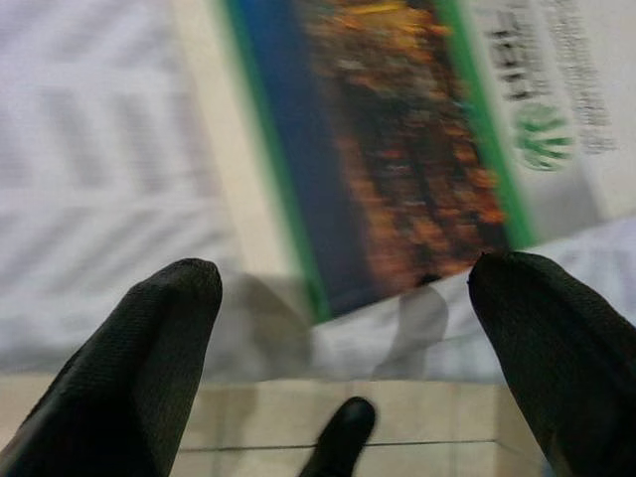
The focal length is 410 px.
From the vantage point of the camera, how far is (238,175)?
0.103 metres

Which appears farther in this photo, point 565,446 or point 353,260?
point 353,260

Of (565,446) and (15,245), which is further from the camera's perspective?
(15,245)

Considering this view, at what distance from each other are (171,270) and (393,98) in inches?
2.99

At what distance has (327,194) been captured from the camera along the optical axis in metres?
0.109

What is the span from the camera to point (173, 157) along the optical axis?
0.098 metres

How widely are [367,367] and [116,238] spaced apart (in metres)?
0.076

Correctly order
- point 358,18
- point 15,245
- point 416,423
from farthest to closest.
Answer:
point 416,423 → point 358,18 → point 15,245

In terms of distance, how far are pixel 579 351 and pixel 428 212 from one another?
2.37 inches

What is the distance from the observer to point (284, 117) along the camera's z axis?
0.350 ft

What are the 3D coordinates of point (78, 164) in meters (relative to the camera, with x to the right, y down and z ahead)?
(-0.057, -0.017, 0.092)

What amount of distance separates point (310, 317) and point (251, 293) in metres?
0.017

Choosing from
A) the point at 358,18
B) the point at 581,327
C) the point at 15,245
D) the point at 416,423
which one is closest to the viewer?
the point at 581,327

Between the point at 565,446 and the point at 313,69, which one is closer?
the point at 565,446

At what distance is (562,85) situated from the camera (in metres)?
0.127

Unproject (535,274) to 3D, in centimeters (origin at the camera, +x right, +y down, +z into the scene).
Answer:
(4.1, 0.7, 7.9)

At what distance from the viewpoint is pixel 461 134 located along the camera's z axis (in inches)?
4.71

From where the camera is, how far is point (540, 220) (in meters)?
0.127

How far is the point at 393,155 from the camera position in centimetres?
11.4

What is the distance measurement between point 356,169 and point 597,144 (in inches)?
3.31

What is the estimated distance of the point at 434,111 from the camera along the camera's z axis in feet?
0.386

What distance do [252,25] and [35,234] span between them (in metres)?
0.074

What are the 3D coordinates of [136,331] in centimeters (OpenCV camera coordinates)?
(-3.1, 1.5, 6.5)
